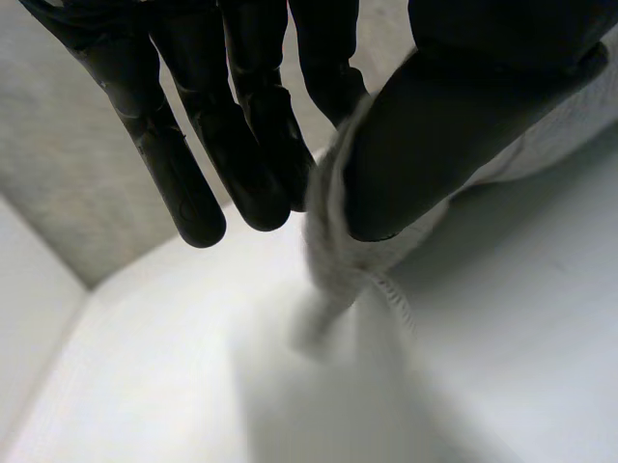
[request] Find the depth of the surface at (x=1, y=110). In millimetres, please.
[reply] 533
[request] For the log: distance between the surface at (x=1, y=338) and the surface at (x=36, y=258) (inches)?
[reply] 6.4
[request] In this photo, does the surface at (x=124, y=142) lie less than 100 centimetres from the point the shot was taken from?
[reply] yes
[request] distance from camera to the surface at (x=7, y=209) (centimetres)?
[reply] 56.2
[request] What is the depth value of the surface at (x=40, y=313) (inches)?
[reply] 19.9
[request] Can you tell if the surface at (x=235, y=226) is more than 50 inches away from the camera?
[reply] no
